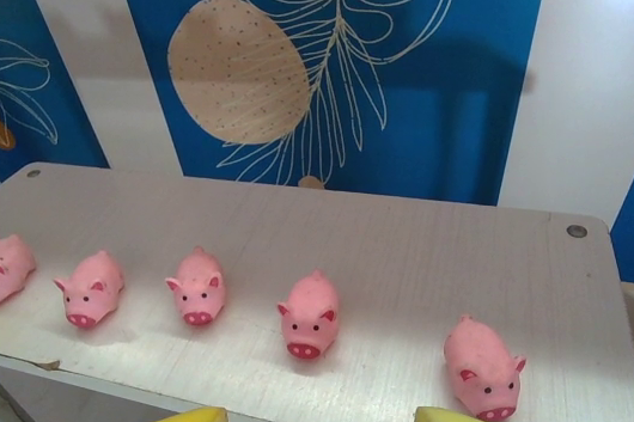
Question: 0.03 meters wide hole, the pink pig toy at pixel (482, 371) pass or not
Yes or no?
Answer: no

